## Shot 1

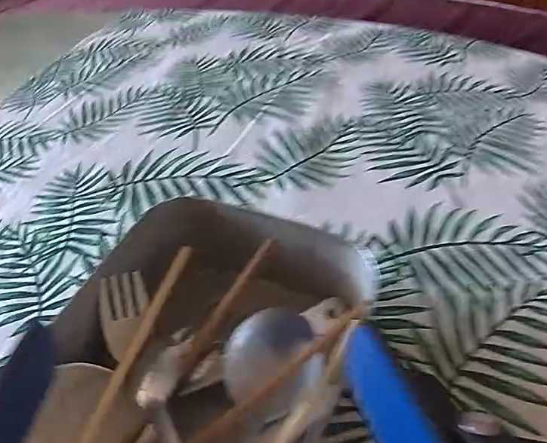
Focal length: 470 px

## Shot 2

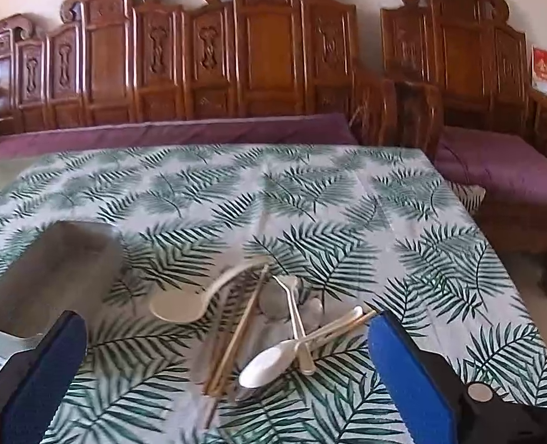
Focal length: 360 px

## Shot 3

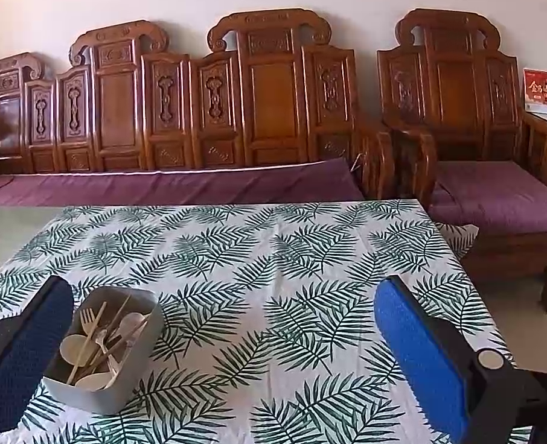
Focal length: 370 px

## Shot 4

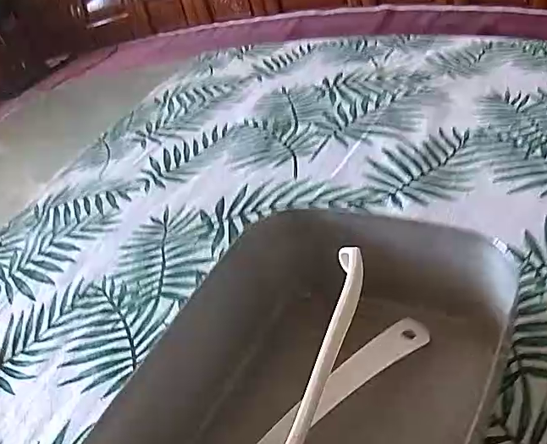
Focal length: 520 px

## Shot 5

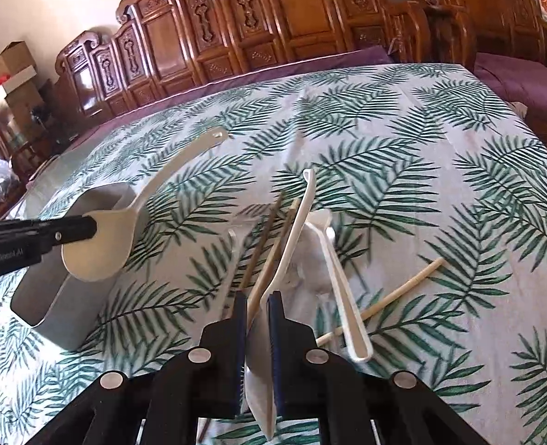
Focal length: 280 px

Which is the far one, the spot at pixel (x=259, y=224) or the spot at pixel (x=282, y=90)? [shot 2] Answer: The spot at pixel (x=282, y=90).
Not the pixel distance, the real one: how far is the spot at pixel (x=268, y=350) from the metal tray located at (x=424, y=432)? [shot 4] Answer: 0.087 meters.
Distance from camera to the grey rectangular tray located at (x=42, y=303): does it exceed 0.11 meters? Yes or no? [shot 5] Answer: Yes.
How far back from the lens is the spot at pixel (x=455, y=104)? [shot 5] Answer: 0.342 meters.
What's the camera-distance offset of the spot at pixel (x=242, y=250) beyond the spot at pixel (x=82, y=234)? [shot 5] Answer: 0.078 meters.
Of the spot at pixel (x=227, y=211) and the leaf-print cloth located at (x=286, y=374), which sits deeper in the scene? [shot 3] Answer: The spot at pixel (x=227, y=211).
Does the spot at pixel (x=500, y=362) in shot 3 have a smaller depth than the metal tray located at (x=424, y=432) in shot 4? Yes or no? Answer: Yes.
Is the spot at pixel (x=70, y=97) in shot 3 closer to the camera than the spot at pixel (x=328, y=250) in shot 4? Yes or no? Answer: No.
